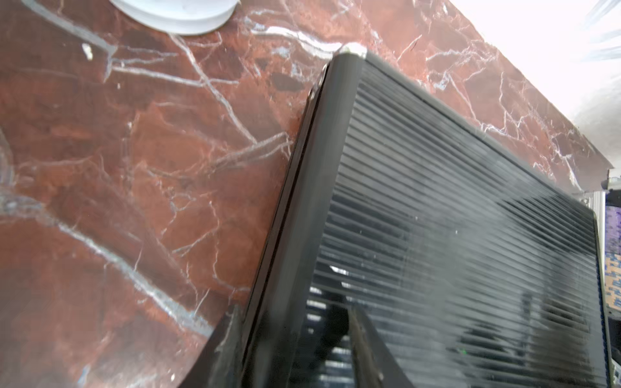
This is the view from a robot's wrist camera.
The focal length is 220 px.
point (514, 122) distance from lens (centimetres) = 30.3
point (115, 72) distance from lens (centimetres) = 13.0
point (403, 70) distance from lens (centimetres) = 23.0
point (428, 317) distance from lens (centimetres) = 11.5
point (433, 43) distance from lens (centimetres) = 25.7
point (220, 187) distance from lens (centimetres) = 14.4
